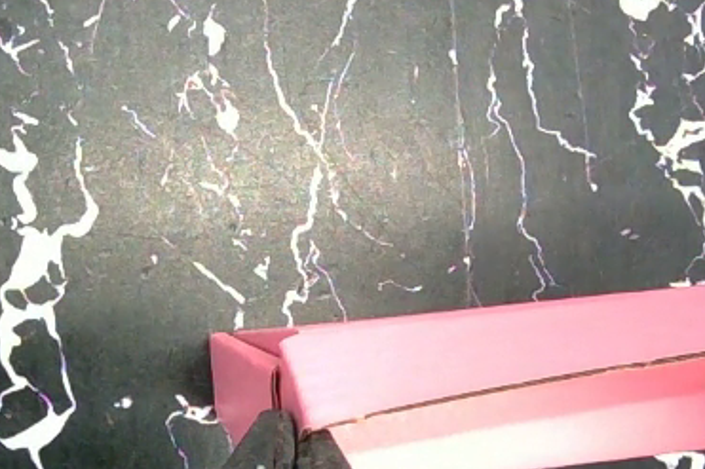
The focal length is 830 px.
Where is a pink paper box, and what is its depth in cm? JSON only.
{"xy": [485, 390], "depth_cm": 13.9}
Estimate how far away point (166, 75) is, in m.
0.218
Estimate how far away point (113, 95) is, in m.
0.215
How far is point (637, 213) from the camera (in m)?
0.255
